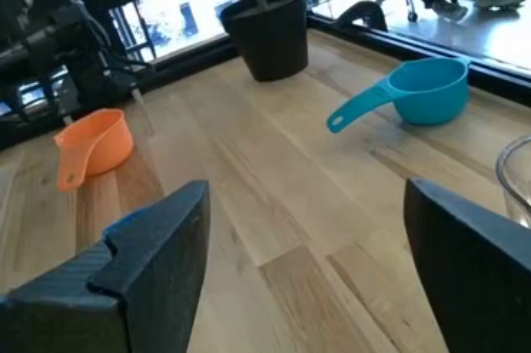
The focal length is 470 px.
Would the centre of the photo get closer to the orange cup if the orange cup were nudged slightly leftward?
no

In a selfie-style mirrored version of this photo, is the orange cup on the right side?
yes

